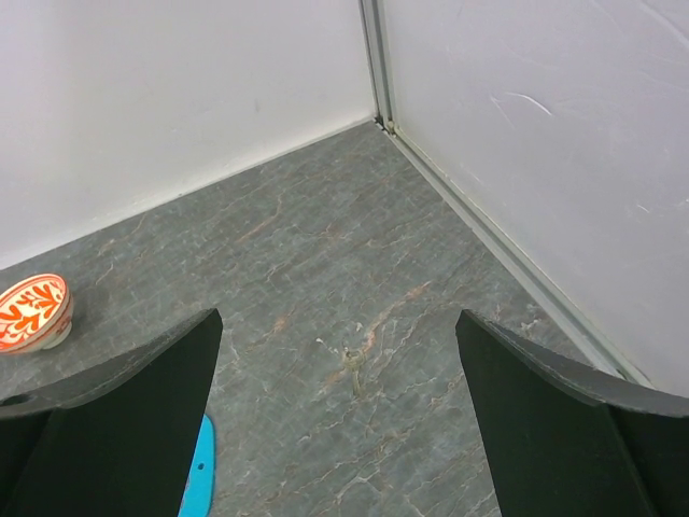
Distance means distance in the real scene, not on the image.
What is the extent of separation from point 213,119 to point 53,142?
0.770 feet

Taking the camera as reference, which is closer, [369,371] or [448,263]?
[369,371]

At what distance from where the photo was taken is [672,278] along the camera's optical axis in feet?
1.118

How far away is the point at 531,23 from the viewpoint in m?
0.367

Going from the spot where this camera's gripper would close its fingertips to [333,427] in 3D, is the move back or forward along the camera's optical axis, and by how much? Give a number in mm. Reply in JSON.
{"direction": "forward", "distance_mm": 262}

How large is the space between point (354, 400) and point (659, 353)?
0.288 metres

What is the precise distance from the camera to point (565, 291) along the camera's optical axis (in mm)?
460

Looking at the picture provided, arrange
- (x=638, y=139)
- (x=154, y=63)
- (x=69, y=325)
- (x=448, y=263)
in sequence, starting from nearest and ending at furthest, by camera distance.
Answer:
(x=638, y=139) → (x=448, y=263) → (x=69, y=325) → (x=154, y=63)

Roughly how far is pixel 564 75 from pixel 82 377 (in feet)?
1.334

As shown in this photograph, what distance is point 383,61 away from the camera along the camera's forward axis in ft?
2.269

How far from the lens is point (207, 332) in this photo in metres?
0.137

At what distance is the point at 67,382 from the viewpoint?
87 mm

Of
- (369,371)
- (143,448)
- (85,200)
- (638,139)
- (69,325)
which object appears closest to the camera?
(143,448)

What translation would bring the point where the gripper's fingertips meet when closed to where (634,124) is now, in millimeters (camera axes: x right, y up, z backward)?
(222, 123, -165)

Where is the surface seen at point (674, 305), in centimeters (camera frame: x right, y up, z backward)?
(27.9, -3.8, -35.0)

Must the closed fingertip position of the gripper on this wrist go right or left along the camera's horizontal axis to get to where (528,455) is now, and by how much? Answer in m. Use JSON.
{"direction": "right", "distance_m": 0.044}

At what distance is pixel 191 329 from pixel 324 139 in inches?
25.69

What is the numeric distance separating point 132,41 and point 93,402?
2.095 feet

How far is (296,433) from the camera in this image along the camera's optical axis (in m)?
0.414

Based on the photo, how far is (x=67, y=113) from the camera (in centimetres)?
59.9

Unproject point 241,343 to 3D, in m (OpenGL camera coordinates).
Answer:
(-0.119, -0.098, -0.496)

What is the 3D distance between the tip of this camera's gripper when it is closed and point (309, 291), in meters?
0.379

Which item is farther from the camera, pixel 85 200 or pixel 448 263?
pixel 85 200

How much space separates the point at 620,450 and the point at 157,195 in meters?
0.762

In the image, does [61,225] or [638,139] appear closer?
[638,139]

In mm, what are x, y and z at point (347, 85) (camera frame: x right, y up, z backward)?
(8, 300, -725)

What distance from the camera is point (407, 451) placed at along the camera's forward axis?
0.382m
